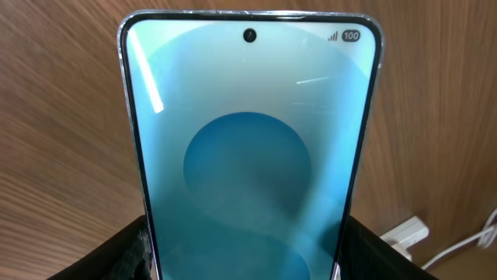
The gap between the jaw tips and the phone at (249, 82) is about 5.6 cm.
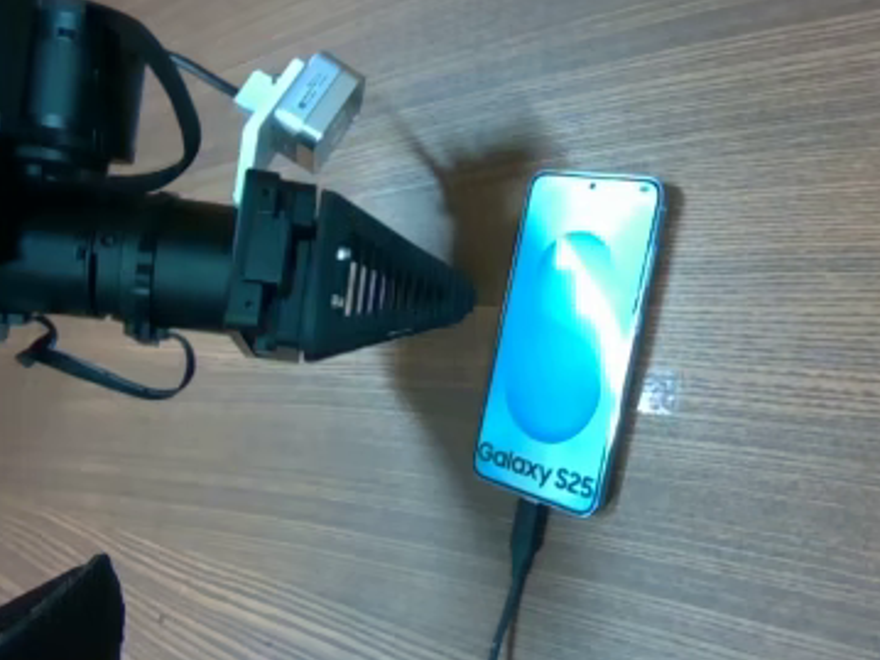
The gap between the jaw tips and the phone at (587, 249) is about 26.6 cm.
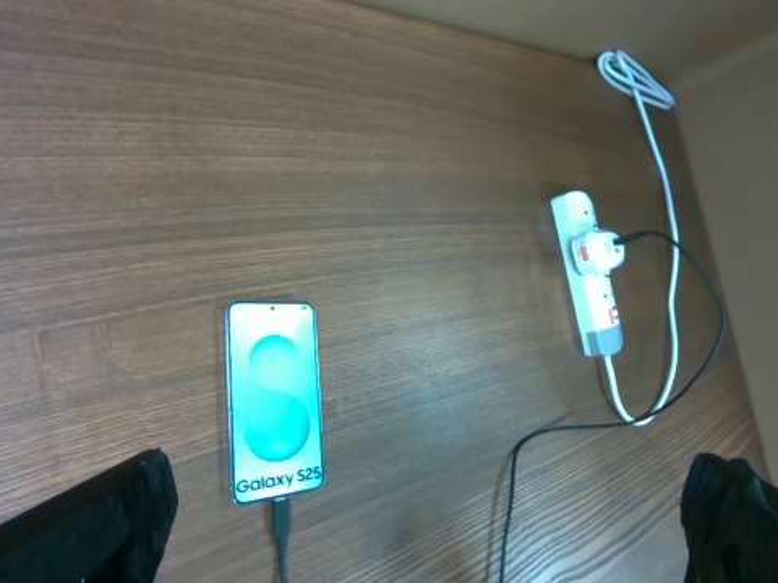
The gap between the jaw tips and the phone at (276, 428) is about 32.5 cm.
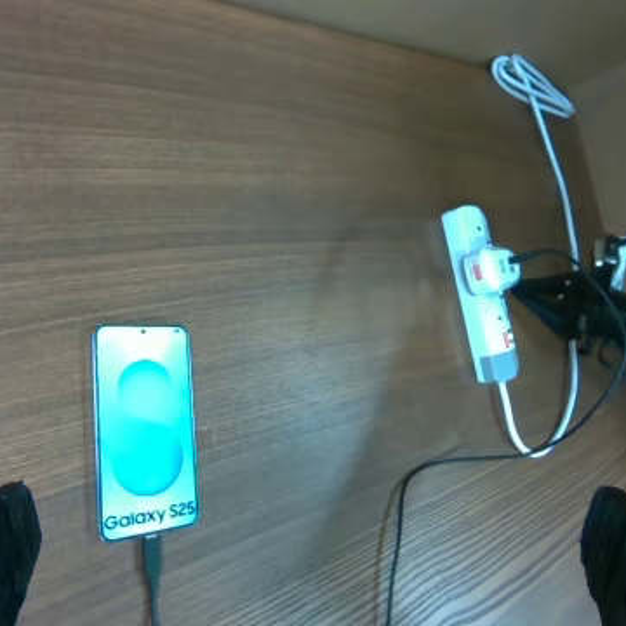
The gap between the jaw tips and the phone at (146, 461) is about 32.5 cm.
